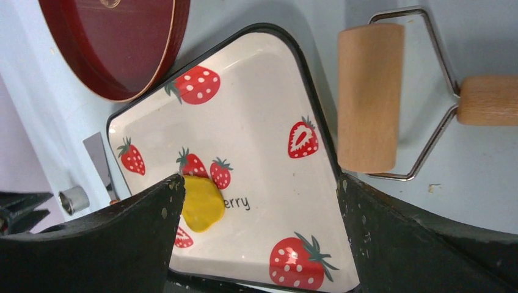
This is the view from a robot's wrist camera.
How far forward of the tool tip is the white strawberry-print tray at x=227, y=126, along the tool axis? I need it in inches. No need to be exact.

roughly 5 inches

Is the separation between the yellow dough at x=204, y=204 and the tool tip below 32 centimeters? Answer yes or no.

yes

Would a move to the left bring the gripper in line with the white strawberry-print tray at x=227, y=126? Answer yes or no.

yes

